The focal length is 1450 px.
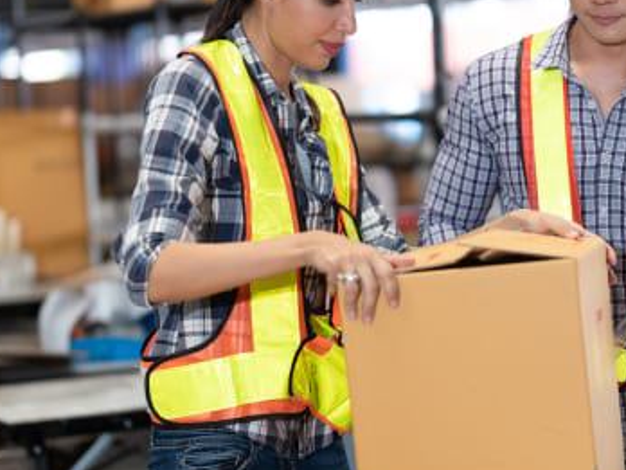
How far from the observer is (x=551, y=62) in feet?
7.43

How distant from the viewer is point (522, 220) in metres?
2.00

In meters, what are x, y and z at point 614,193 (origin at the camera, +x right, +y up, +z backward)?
(0.46, 0.06, -2.21)

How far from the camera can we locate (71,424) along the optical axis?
4.00m

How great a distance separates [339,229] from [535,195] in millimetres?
307

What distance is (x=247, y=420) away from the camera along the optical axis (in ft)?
6.68

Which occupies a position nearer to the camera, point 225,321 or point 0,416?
point 225,321

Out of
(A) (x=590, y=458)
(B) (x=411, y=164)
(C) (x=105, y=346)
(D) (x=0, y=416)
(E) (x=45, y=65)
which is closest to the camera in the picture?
(A) (x=590, y=458)

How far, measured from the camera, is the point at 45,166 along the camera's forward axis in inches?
275

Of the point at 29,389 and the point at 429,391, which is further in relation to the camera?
the point at 29,389

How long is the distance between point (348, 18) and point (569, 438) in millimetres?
711

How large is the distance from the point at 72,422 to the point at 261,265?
225 centimetres

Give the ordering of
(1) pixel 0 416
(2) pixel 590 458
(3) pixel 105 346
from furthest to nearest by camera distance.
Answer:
(3) pixel 105 346, (1) pixel 0 416, (2) pixel 590 458

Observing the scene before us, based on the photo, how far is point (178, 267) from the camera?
75.0 inches

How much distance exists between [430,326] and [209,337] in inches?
15.7

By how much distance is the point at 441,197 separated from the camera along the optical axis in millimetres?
2339

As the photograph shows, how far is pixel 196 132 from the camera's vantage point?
6.59 feet

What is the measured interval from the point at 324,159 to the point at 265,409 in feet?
1.32

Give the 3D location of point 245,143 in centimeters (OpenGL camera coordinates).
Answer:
(-10, 13, -207)

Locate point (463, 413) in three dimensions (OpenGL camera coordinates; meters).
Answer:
(0.19, -0.22, -1.79)

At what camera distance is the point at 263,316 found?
2069mm

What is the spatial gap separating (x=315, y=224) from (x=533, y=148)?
37cm

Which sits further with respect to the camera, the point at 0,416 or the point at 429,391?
the point at 0,416
